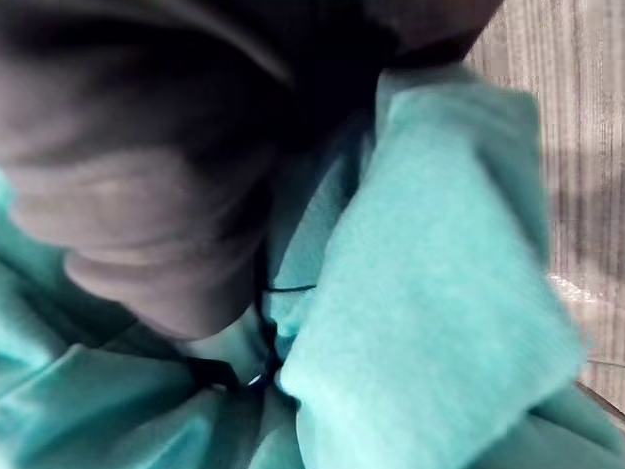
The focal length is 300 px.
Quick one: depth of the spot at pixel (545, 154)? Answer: 49.1 cm
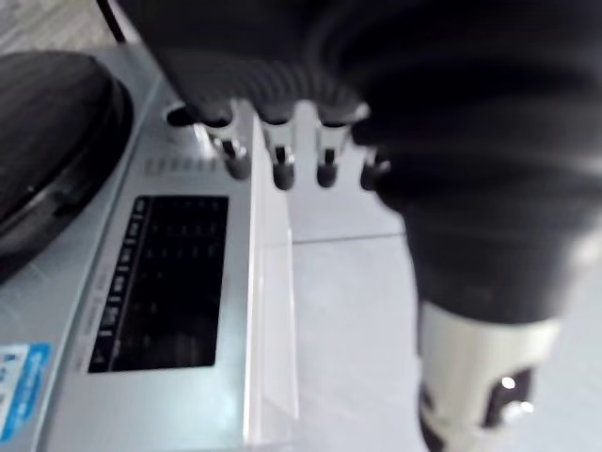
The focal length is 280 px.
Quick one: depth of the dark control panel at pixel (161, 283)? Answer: 23.2 cm
